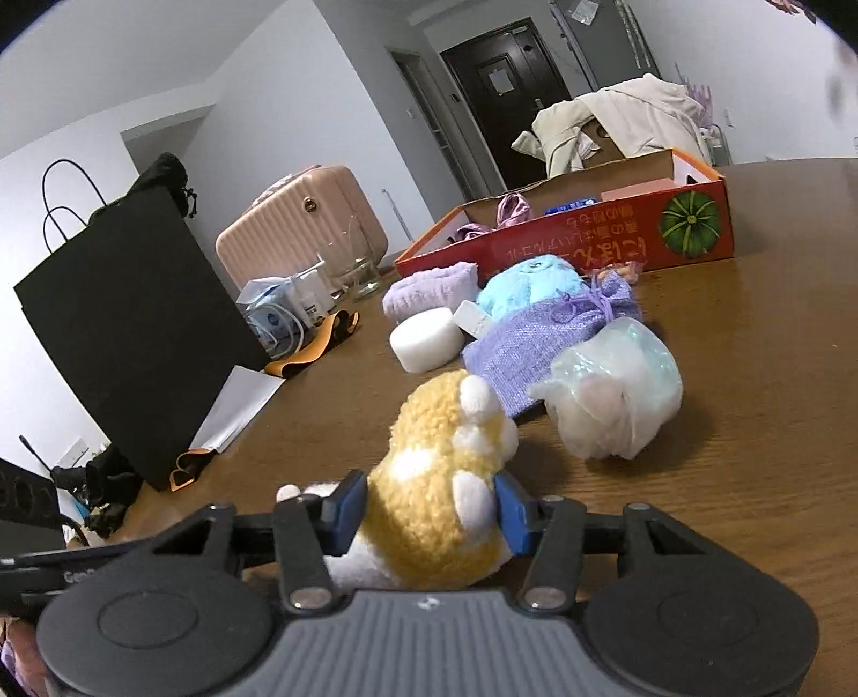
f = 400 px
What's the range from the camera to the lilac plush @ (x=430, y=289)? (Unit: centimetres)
34.6 centimetres
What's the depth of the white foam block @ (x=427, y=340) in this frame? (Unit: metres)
0.324 metres
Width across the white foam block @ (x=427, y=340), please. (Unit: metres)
0.057 metres
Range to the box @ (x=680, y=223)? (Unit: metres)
0.259 metres
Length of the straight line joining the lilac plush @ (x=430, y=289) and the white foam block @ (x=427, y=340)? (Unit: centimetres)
5.3 centimetres
